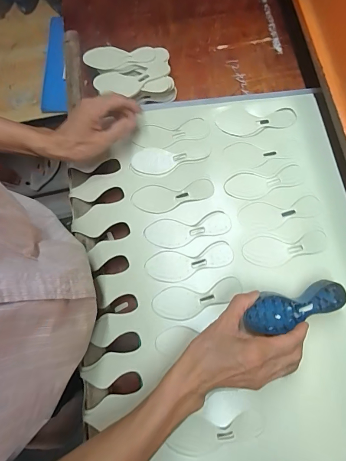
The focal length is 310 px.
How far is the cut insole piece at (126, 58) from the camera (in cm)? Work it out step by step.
Endpoints: (82, 58), (169, 58)
True span ≈ 16.6 cm
Span in pixels = 169 − 82 = 87 px
Depth = focal length × true span / span in pixels = 310 × 16.6 / 87 = 59.1 cm
